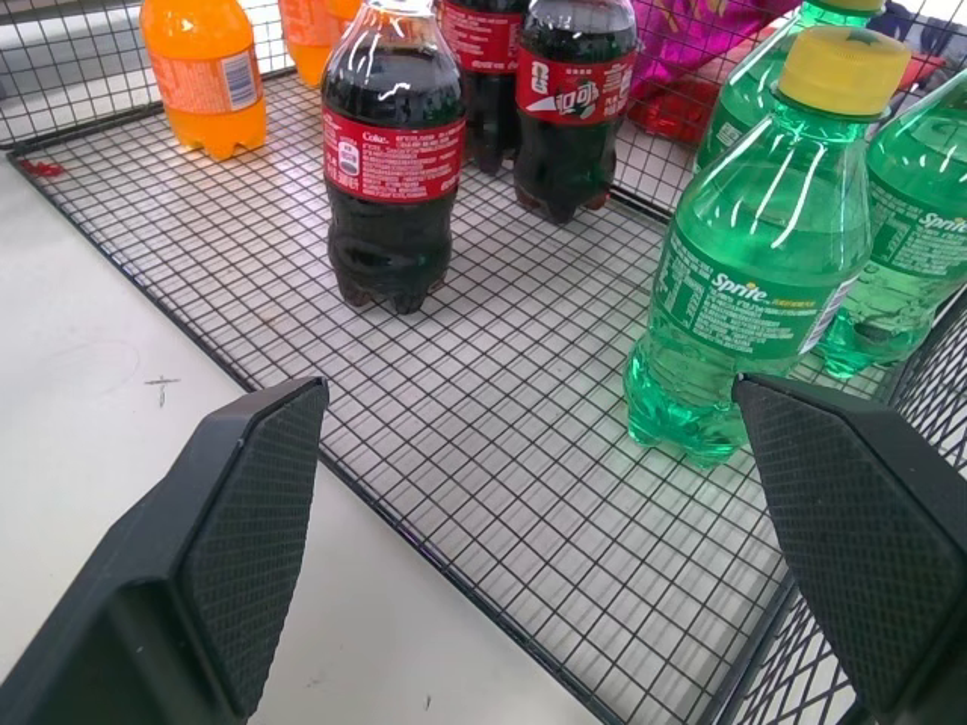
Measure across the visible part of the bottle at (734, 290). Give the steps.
Physical size: about 16.0 cm
Endpoints: (641, 443), (890, 39)
Size in the image = sqrt((890 - 641)^2 + (443 - 39)^2) = 475 px
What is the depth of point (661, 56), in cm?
44.1
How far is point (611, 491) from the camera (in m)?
0.245
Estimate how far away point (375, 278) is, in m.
0.287
